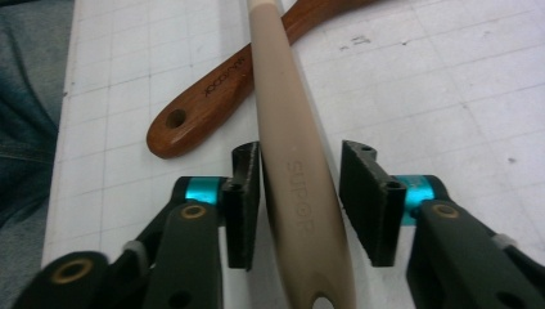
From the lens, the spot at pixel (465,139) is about 11.5 cm away.
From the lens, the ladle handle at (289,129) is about 8.9 cm away.
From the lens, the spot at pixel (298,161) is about 8.4 cm away.
